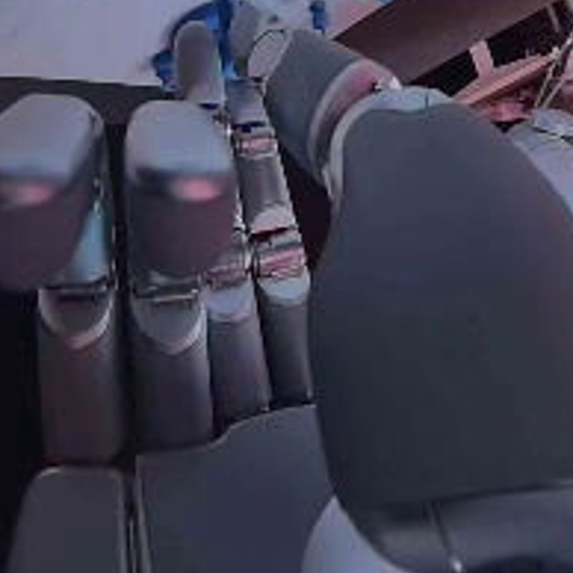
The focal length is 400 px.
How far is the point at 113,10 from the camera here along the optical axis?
190mm

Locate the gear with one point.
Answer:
(225, 16)

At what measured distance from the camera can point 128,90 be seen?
0.296 metres

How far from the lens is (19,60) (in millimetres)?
193

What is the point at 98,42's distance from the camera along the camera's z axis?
21.4 centimetres

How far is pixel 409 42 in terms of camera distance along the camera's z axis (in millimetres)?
457

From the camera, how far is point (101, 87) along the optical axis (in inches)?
10.73
